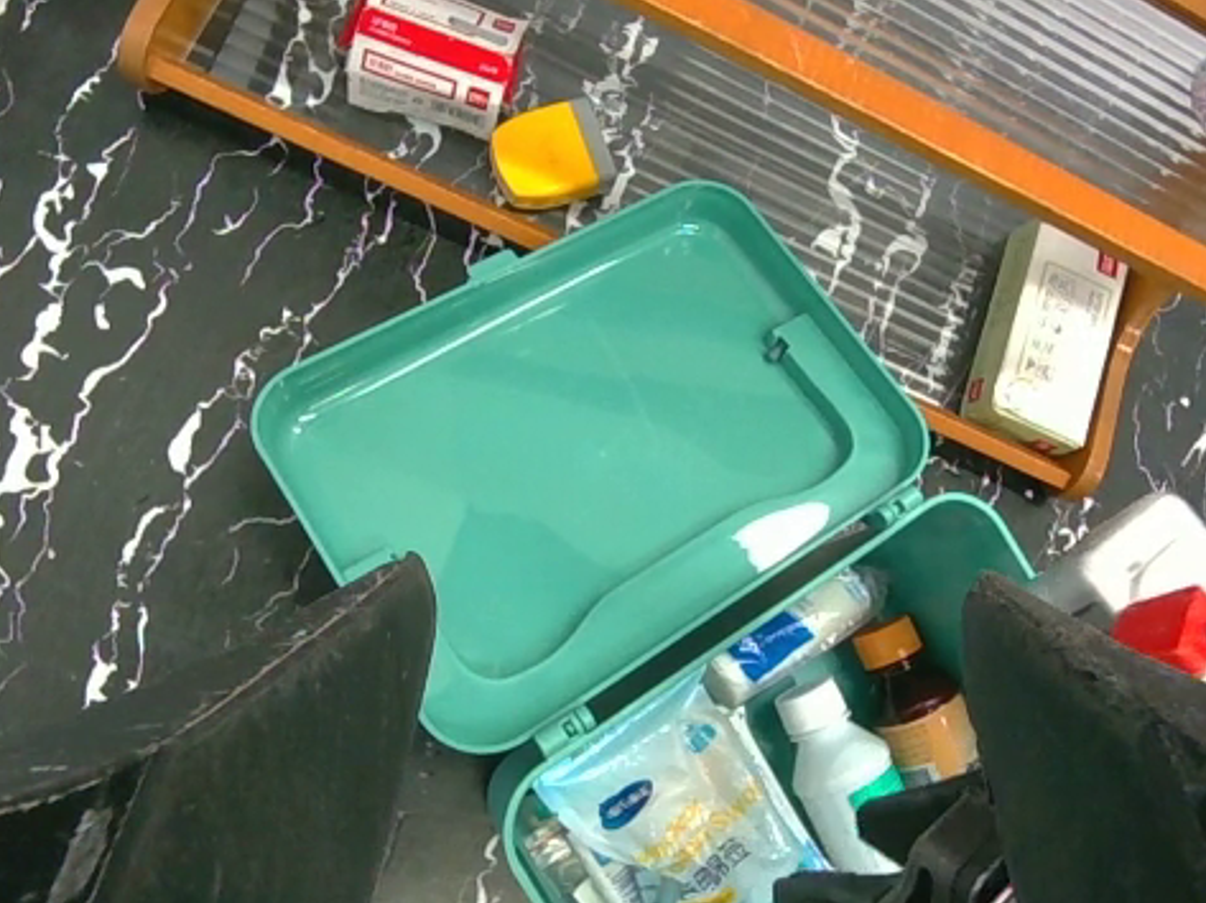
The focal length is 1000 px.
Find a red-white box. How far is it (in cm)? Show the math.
Position in the image: (429, 52)
Endpoints: (347, 27), (511, 90)
Apparent size = √((511 - 347)² + (90 - 27)²) = 176 px
True size ≈ 7.6 cm
Distance from the camera = focal length · true size / apparent size = 1000 · 7.6 / 176 = 43.2 cm
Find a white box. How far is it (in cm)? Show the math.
Position in the image: (1054, 312)
Endpoints: (988, 324), (1104, 354)
Apparent size = √((1104 - 988)² + (354 - 324)²) = 120 px
True size ≈ 6.0 cm
Distance from the camera = focal length · true size / apparent size = 1000 · 6.0 / 120 = 50.0 cm
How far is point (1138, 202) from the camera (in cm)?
39.5
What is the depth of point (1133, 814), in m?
0.089
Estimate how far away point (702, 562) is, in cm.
36.2
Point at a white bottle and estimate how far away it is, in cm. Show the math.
Position in the image: (842, 763)
Endpoints: (802, 800), (891, 757)
Apparent size = √((891 - 802)² + (800 - 757)²) = 99 px
True size ≈ 4.3 cm
Distance from the camera = focal length · true size / apparent size = 1000 · 4.3 / 99 = 43.4 cm
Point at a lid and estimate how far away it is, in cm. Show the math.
Position in the image: (610, 432)
Endpoints: (484, 262), (703, 621)
Apparent size = √((703 - 484)² + (621 - 262)²) = 421 px
True size ≈ 16.0 cm
Distance from the camera = focal length · true size / apparent size = 1000 · 16.0 / 421 = 38.0 cm
